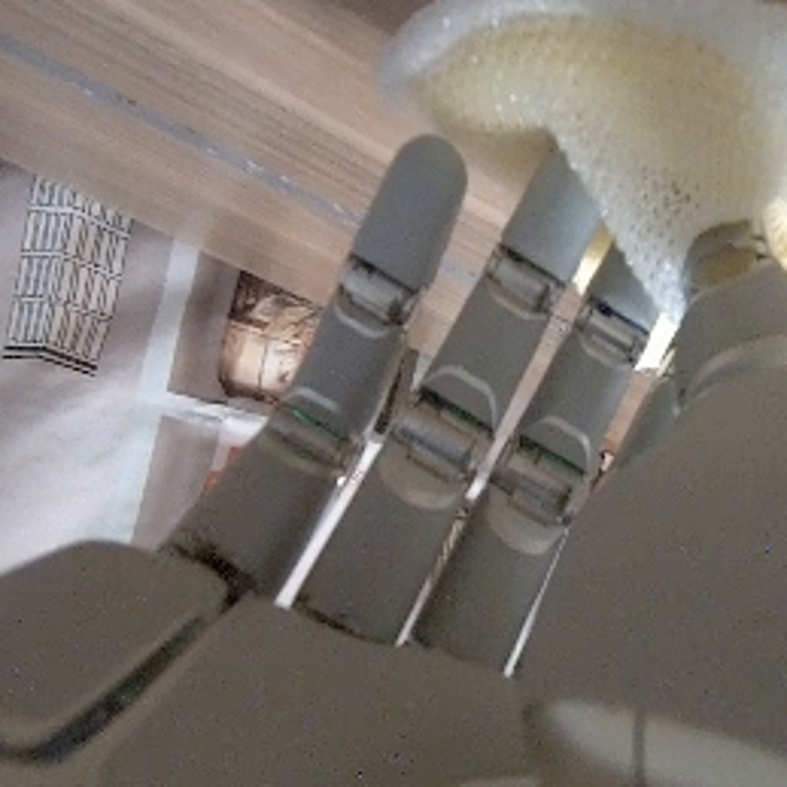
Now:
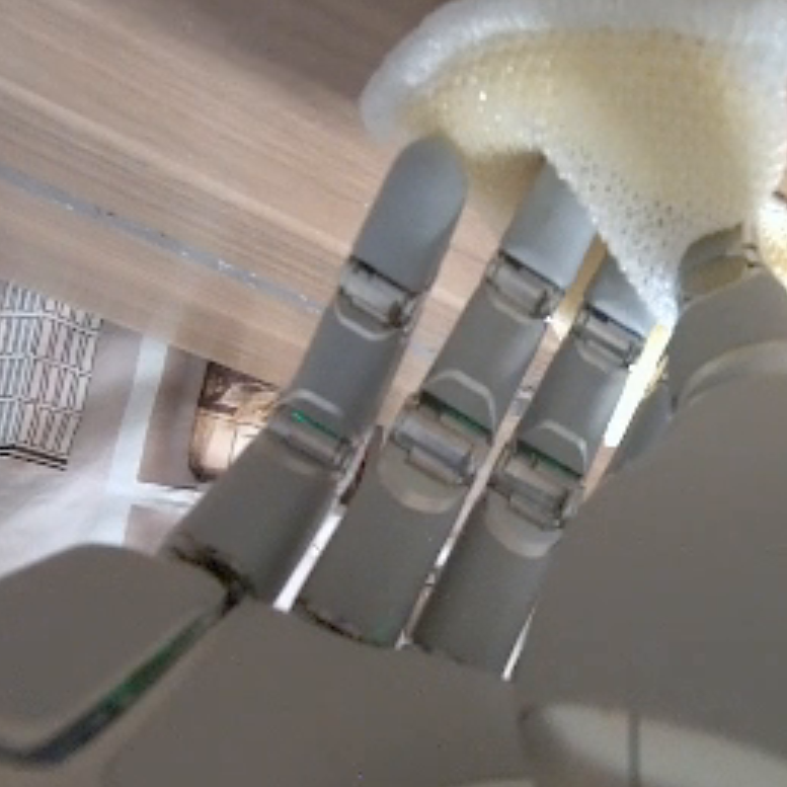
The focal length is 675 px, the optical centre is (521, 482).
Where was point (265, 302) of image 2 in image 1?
[297, 210]
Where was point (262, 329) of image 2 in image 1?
[294, 239]
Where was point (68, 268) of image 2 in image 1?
[93, 163]
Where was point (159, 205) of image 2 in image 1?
[184, 94]
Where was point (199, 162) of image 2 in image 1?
[226, 44]
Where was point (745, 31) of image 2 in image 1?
moved
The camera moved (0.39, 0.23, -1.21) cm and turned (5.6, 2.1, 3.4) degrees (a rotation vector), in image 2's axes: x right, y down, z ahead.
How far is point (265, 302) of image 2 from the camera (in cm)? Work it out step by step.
Match in image 1: (297, 210)
Lens distortion: small, but non-square pixels can throw off triangulation
Depth by eye: about 27.0 cm
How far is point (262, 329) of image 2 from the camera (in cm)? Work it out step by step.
Match in image 1: (294, 239)
Lens distortion: small, but non-square pixels can throw off triangulation
Depth by eye: about 31.1 cm
